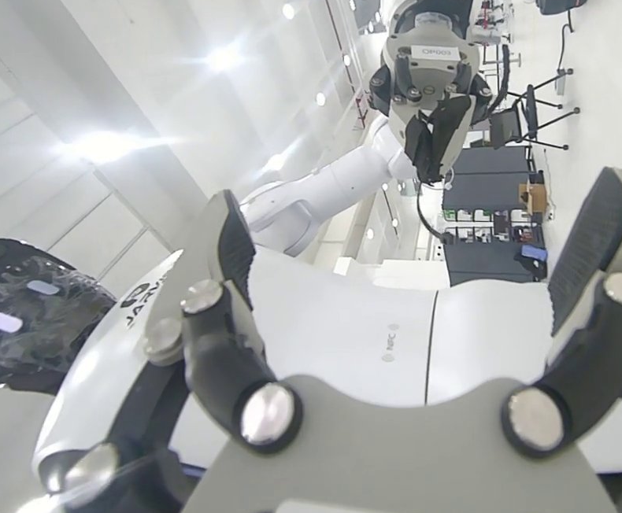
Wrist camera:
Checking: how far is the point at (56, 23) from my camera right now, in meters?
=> 4.185 meters
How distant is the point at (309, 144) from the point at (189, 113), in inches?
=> 88.2 inches
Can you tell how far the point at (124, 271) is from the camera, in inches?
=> 223.1 inches
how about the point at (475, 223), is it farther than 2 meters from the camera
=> yep
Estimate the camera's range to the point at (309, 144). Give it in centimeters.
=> 676.5 centimeters
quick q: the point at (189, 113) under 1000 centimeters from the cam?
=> yep
